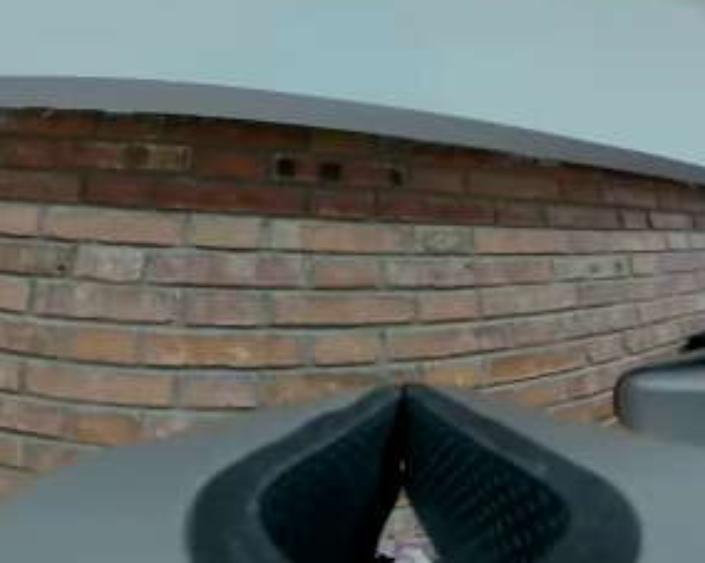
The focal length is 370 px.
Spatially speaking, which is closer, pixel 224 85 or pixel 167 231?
pixel 224 85

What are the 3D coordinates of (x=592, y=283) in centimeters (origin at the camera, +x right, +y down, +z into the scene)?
(49.3, 2.1, 69.2)

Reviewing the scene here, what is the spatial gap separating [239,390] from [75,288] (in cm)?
27.8

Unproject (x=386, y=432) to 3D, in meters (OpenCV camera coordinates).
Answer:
(0.009, 0.043, 0.106)

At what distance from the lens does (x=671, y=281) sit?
753 millimetres

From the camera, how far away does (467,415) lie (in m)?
0.09

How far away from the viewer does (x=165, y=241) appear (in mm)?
534

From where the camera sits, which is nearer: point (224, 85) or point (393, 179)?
point (224, 85)

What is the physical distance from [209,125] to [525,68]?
1.833ft

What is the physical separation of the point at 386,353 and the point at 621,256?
58.8cm

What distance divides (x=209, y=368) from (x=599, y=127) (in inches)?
30.76

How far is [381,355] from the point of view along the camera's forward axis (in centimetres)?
58.3

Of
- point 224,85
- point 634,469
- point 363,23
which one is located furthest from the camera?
point 363,23

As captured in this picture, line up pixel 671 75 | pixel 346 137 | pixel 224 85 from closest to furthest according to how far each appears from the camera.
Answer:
pixel 224 85 < pixel 346 137 < pixel 671 75

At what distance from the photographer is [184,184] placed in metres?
0.55

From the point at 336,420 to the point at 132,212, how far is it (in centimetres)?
55.6

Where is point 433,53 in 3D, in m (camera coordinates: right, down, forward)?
(0.123, -0.357, 0.506)

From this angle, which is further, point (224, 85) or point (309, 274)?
point (309, 274)

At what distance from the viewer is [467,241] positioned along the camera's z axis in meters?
0.64

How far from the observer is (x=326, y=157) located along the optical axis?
1.971 ft

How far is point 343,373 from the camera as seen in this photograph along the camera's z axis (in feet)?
1.86

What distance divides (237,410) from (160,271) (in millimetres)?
225

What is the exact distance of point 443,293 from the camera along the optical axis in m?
0.62
